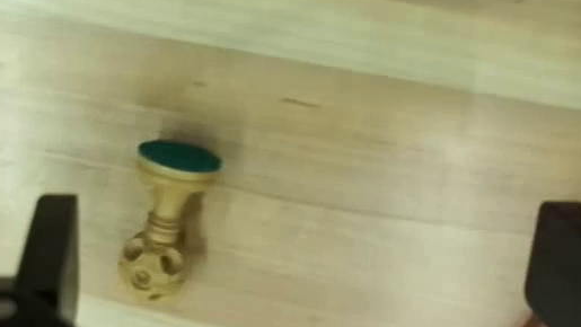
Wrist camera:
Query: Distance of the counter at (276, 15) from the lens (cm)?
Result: Approximately 29 cm
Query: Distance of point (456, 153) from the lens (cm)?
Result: Approximately 30 cm
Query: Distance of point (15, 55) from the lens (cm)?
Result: Approximately 30 cm
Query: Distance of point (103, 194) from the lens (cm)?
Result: Approximately 31 cm
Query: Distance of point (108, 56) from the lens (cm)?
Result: Approximately 30 cm
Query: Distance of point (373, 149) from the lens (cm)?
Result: Approximately 30 cm
